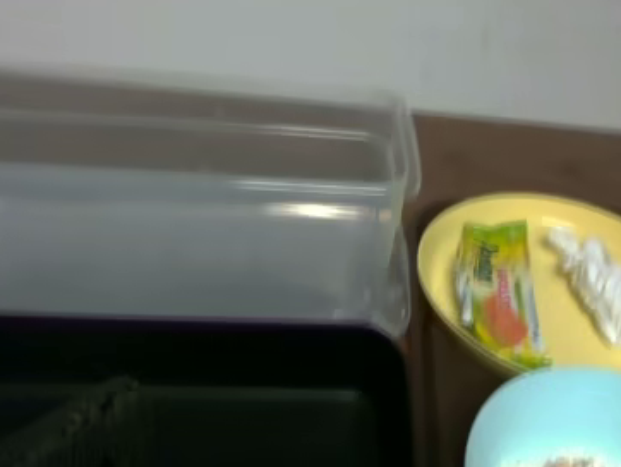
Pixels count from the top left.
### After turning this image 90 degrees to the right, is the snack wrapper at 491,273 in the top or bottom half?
Bottom.

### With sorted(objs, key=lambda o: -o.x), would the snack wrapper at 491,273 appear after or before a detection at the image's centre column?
Before.

